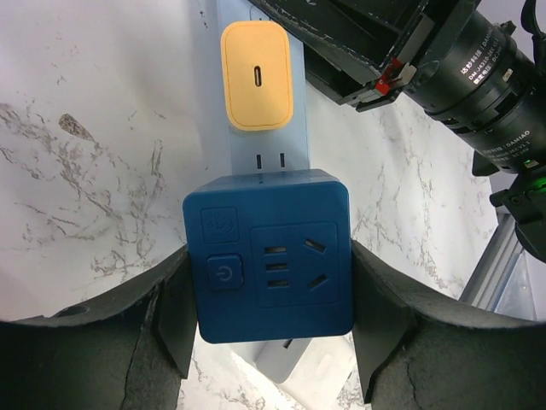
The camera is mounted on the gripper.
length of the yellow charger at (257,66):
0.045 m
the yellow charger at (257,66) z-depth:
0.143 m
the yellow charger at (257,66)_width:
0.029 m
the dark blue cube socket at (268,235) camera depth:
0.118 m
